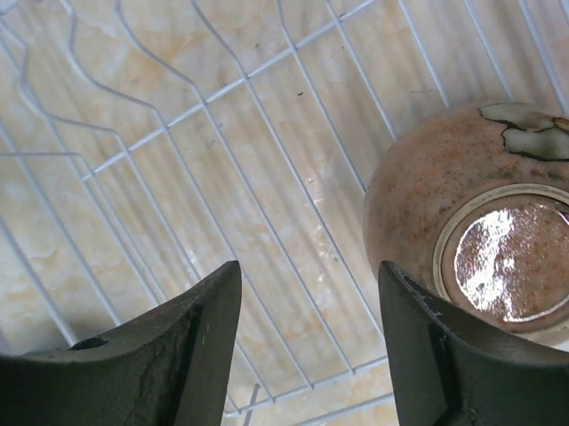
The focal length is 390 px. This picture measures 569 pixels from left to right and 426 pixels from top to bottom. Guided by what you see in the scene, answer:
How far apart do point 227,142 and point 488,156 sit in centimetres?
16.4

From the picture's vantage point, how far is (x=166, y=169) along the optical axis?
0.27m

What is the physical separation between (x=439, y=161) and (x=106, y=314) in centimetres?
27.7

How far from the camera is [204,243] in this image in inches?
10.97

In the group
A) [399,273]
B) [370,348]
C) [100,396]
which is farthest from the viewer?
[370,348]

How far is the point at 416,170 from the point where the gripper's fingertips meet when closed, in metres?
0.06

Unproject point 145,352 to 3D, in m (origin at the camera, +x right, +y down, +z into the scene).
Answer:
(-0.024, 0.024, 0.069)

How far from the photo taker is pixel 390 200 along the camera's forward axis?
167mm

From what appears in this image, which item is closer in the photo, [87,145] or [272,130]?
[272,130]

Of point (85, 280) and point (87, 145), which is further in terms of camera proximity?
point (85, 280)

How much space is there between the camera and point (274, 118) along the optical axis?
248mm

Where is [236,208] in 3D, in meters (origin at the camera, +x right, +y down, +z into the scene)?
(-0.032, -0.003, 0.267)

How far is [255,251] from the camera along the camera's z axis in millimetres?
270

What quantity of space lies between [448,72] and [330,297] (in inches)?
6.37

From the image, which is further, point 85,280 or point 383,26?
point 85,280

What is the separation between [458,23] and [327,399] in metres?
0.27

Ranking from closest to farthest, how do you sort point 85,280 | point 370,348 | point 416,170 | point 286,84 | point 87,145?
point 416,170, point 286,84, point 370,348, point 87,145, point 85,280

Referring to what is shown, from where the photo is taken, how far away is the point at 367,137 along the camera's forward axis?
0.23 m

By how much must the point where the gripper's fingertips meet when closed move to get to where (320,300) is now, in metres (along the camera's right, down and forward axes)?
(0.015, 0.039, 0.117)

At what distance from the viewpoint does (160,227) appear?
28.5 centimetres

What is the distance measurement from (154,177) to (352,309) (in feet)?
0.54

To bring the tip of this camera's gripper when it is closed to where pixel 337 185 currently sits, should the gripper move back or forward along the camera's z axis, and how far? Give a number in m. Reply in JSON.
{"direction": "forward", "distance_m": 0.098}

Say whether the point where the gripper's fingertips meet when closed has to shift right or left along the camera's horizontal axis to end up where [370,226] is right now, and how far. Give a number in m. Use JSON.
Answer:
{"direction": "right", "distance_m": 0.031}

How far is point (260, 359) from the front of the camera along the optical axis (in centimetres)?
28.7

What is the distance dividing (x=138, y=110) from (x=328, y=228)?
0.15m

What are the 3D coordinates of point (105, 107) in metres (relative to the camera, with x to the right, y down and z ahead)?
(-0.123, -0.073, 0.276)

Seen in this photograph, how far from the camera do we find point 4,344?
0.628 feet
